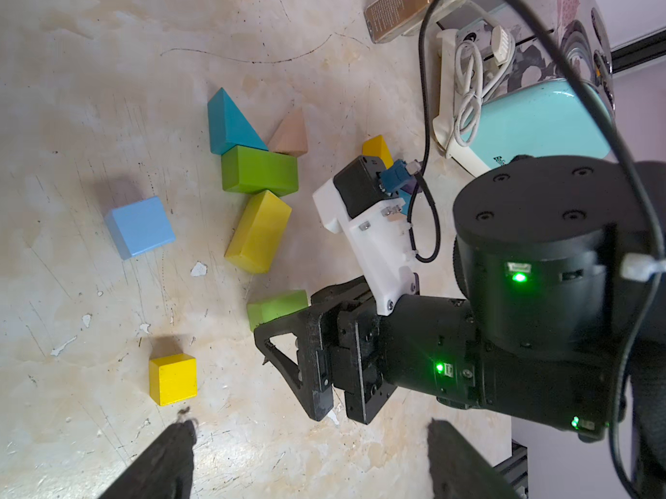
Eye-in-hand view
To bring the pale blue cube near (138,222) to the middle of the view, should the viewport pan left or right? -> left
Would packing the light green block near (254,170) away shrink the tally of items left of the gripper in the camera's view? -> yes
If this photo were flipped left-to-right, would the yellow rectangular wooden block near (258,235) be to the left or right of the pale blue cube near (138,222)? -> left
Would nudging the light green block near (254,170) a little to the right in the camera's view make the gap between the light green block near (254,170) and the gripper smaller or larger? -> smaller
